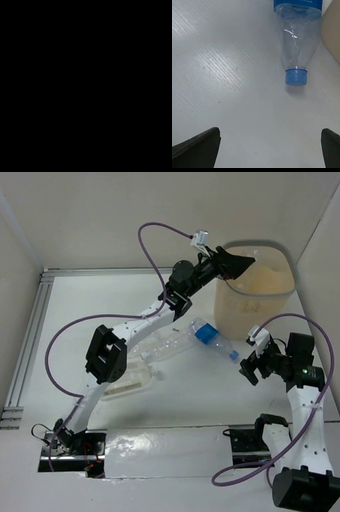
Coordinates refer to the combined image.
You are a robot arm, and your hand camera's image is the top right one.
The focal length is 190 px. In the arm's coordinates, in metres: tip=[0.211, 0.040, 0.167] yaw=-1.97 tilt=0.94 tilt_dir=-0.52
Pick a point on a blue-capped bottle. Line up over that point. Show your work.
Blue-capped bottle: pixel (296, 28)
Spot straight below the gripper: (258, 125)
Offset right in the picture ~ 0.051 m
Offset up in the picture ~ 0.143 m
Picture right, in the arm's axes = (cos(yaw), sin(yaw)) = (cos(-1.97), sin(-1.97)) = (-0.389, -0.921)
Picture up, in the arm's axes = (-sin(yaw), cos(yaw)) = (0.921, -0.389)
Move = offset right * picture right + offset up * picture up = 0.051 * (-0.389, -0.921) + 0.143 * (0.921, -0.389) = (0.112, -0.103) m
New position = tip + move = (0.211, 0.040) + (0.112, -0.103) = (0.323, -0.063) m
Distance to move = sqrt(0.112**2 + (-0.103)**2) = 0.152 m
Already lined up (within 0.02 m)? 0.152 >= 0.02, so no
